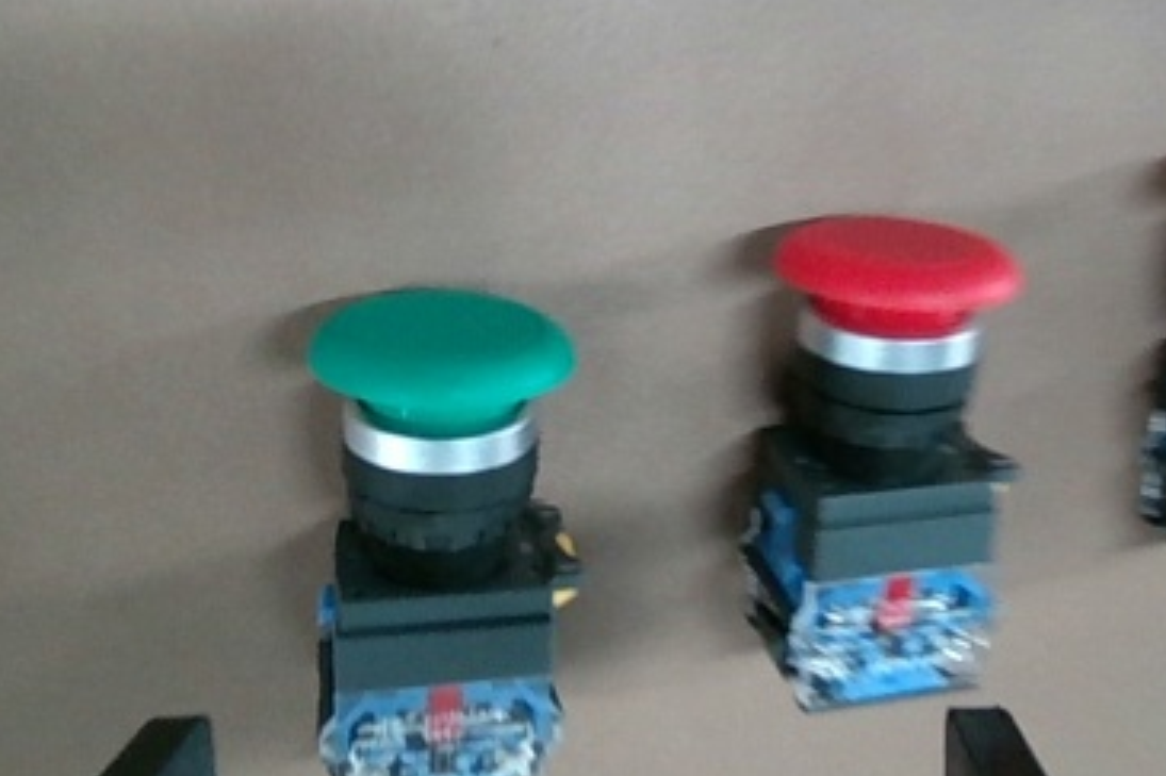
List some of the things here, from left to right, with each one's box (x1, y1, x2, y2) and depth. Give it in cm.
1. green push button: [310, 291, 575, 437], 17.4 cm
2. red push button: [773, 217, 1022, 339], 18.5 cm

